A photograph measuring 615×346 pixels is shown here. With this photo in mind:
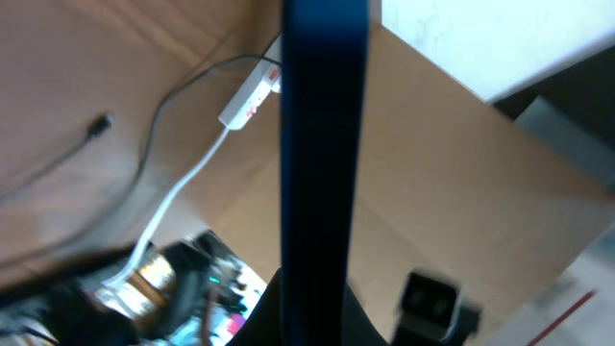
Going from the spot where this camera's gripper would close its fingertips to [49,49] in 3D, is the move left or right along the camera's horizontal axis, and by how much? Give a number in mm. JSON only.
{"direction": "left", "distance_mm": 205}

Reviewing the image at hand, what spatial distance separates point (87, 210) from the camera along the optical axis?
0.430m

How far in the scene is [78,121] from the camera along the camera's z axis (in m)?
0.313

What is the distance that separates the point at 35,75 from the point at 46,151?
0.300ft

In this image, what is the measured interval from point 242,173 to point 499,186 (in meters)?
0.694

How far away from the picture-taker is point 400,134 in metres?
0.901

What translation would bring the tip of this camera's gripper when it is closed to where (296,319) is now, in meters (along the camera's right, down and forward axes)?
(-0.002, -0.006, -0.037)

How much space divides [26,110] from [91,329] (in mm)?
343

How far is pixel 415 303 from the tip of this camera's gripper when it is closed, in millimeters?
185

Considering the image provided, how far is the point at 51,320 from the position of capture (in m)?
0.444

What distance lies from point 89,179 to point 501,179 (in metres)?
0.903

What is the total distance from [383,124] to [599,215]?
585 mm

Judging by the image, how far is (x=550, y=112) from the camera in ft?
2.651

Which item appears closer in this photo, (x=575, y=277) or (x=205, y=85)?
(x=205, y=85)

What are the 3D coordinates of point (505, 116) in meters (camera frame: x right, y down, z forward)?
(0.526, -0.152, 0.831)

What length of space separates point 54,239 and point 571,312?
3387 mm

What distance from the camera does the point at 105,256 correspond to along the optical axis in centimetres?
56.5

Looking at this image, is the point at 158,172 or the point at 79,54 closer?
the point at 79,54

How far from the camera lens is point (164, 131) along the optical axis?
441mm

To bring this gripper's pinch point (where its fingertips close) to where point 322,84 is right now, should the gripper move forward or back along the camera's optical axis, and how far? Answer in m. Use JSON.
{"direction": "back", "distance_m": 0.050}

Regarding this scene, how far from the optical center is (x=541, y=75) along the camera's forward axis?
0.590 m

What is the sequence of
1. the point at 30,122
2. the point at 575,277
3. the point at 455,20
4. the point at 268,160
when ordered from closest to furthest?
the point at 30,122 < the point at 455,20 < the point at 268,160 < the point at 575,277

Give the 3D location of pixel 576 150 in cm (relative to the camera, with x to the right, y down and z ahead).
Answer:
(69.4, -6.0, 80.5)

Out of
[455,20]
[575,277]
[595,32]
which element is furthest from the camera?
[575,277]

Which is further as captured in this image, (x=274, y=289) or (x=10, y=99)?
(x=10, y=99)

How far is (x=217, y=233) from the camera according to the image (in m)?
1.051

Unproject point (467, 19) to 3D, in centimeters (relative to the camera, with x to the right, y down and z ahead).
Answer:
(30.1, -29.4, 59.1)
